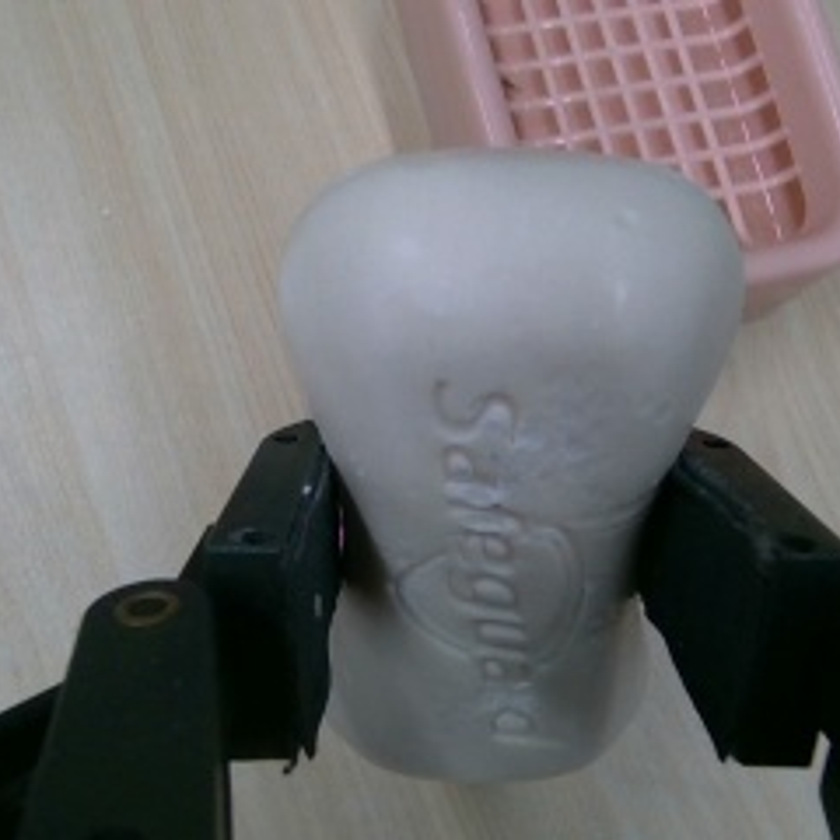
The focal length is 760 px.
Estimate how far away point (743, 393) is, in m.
0.185
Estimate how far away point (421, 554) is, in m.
0.077
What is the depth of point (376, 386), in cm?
7.2
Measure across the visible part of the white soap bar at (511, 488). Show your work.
Physical size: about 6.9 cm
Endpoints: (511, 152), (511, 778)
Size in pixels = 778 - 152 = 626 px
